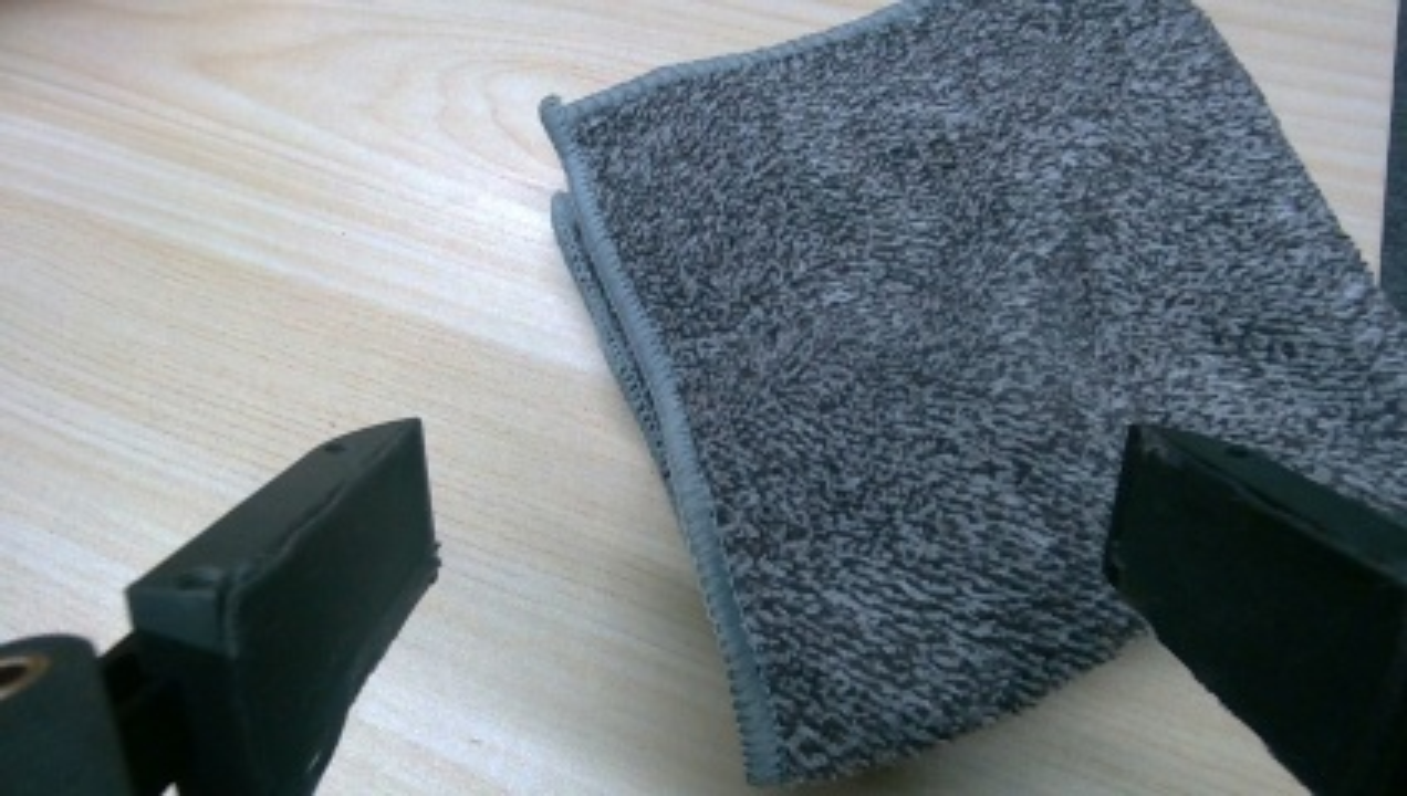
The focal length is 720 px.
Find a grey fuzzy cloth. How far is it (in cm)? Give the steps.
Location: (954, 240)
Endpoints: (656, 452), (1329, 215)
Apparent span = √((1329 − 656)² + (452 − 215)²) = 714 px
True span ≈ 13.5 cm
Depth = focal length × true span / apparent span = 720 × 13.5 / 714 = 13.6 cm
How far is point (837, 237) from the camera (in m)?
0.147
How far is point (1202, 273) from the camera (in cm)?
13.7
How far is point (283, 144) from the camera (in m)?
0.192
